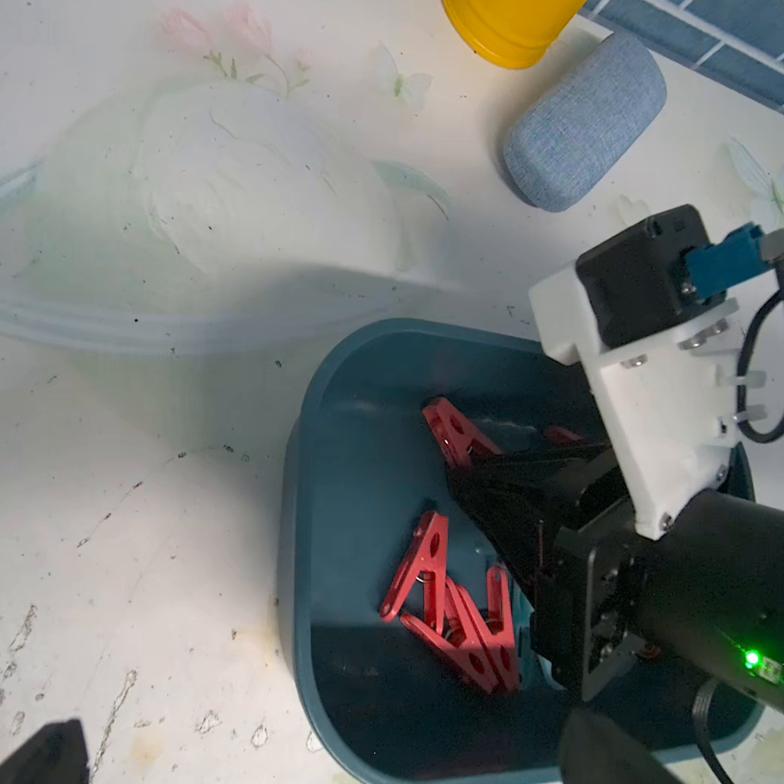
Would a person facing the camera need to reach to their left to get the light blue case at (x=585, y=124)?
Answer:
yes
If the gripper slid straight sideways into the red clothespin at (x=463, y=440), which side of the red clothespin, as the camera sees it, would not take the hit, left or right?
Answer:
right
Would the light blue case at (x=585, y=124) get closer to the centre if the camera's view shifted left?
Answer:
no
